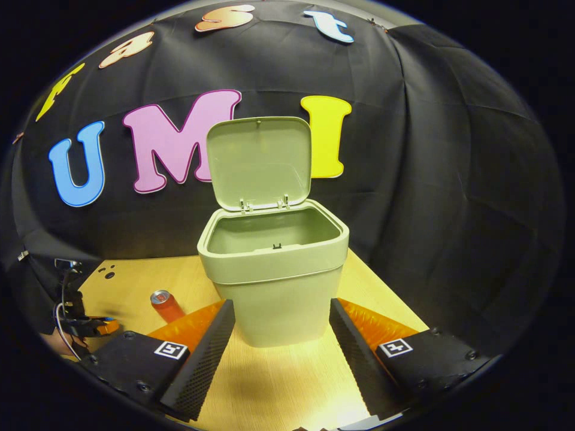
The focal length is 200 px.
Of point (x=221, y=166) and point (x=196, y=231), the camera is closer to point (x=221, y=166).
Out of point (x=207, y=250) and point (x=374, y=293), the one further from the camera is point (x=374, y=293).
Measured from the camera, point (x=202, y=219) sits behind point (x=162, y=167) by 13.4 cm.
Looking through the camera, point (x=165, y=94) is about 33.9 cm away.
